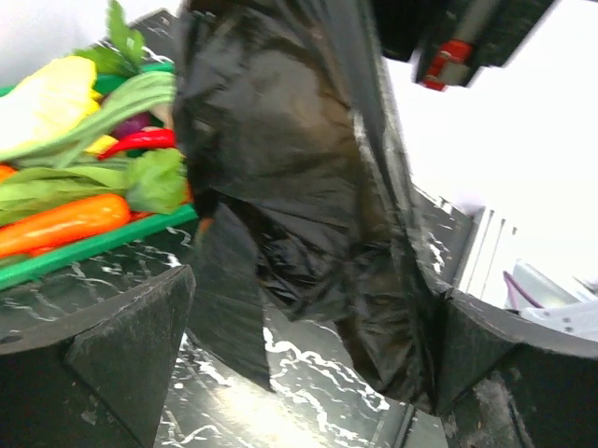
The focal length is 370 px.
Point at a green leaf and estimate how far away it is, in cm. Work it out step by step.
Position in the image: (156, 190)
Endpoints: (156, 150), (156, 212)
Size in pixels = 212 - 150 = 62 px
Actual size ≈ 8.0 cm
Depth = focal length * actual size / size in pixels = 370 * 8.0 / 62 = 47.7 cm
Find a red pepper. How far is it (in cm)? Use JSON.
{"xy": [154, 139], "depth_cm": 48.3}
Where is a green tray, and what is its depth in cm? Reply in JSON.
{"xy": [30, 270], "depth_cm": 38.8}
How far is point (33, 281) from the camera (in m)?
0.43
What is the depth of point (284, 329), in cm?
51.1
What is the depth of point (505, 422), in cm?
8.3
